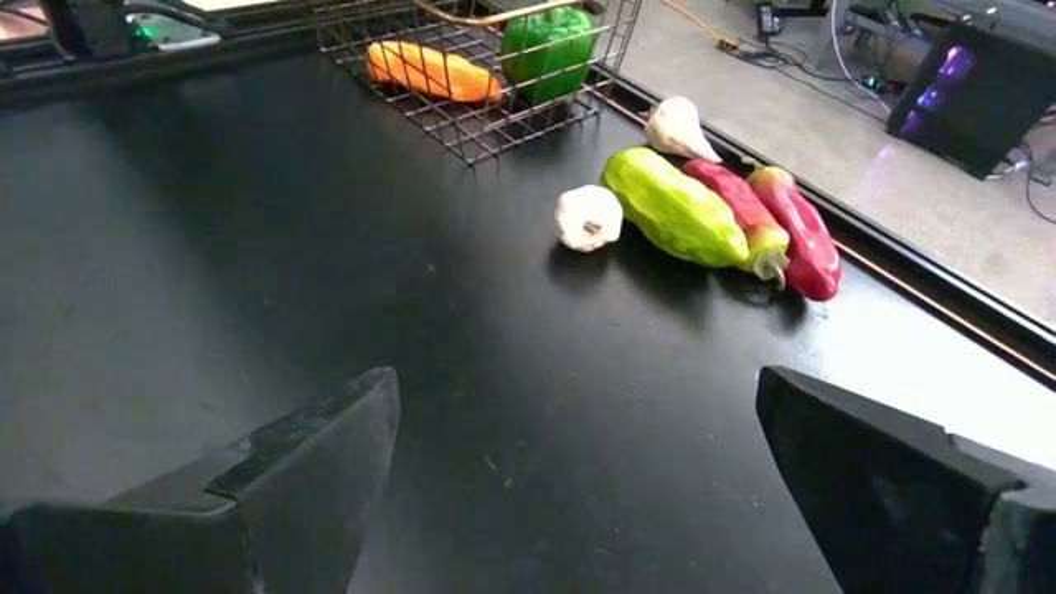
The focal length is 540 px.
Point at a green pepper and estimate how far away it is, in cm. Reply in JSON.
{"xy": [558, 33], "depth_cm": 44.6}
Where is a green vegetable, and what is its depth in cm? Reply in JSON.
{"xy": [680, 213], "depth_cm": 35.4}
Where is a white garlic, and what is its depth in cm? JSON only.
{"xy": [588, 215], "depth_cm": 35.2}
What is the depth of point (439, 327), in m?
0.319
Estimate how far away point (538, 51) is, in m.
0.445
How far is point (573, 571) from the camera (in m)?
0.237
